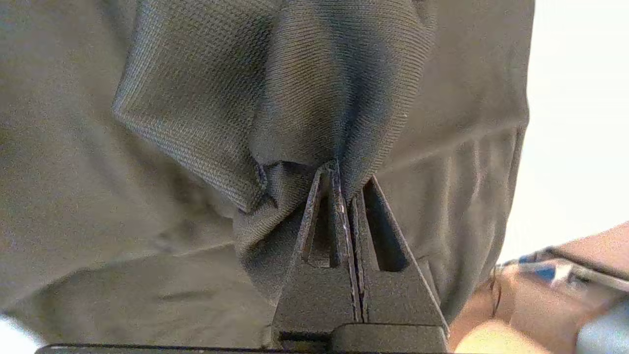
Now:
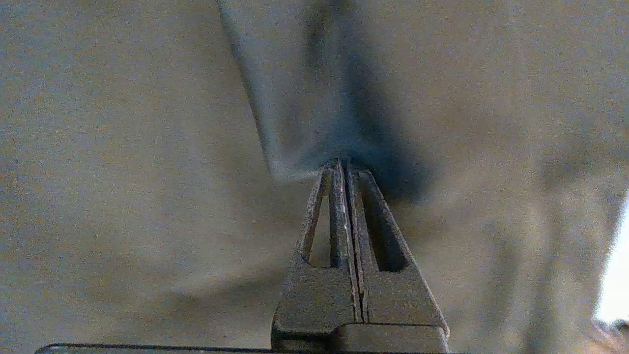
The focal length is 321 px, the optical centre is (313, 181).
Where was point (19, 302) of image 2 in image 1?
[128, 214]
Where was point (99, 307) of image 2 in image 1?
[168, 220]
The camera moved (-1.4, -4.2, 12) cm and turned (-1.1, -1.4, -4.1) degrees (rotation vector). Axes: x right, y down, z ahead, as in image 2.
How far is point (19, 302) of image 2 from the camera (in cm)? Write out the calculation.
Match in image 1: (128, 214)
Lens distortion: small
Without the rotation = (128, 214) rotated by (1.1, 1.4, 4.1) degrees = (137, 195)
Disparity in x = 137 − 19 = 118 px
Pixels from centre = 137 − 313 = -176 px
Depth = (focal length × move right − pixels from centre × move ahead) ÷ disparity = (321 × (-1.4) − (-176) × 12) ÷ 118 = (-449.4 − (-2112)) ÷ 118 = 1662.6 ÷ 118 = 14.1 cm
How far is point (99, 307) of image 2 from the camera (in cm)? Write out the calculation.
Match in image 1: (168, 220)
Lens distortion: small
Without the rotation = (168, 220) rotated by (1.1, 1.4, 4.1) degrees = (175, 203)
Disparity in y = 203 − 307 = -104 px
Pixels from centre = 203 − 181 = 22 px
Depth = (focal length × move down − pixels from centre × move ahead) ÷ disparity = (321 × (-4.2) − 22 × 12) ÷ (-104) = (-1348.2 − 264) ÷ (-104) = -1612.2 ÷ (-104) = 15.5 cm
